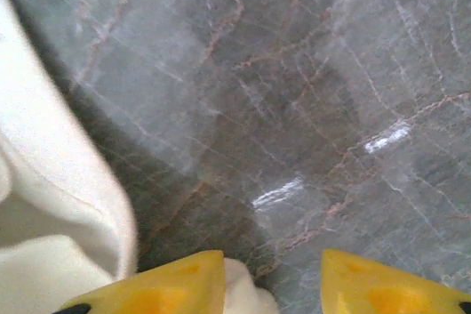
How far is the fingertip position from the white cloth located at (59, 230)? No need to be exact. 0.07 m
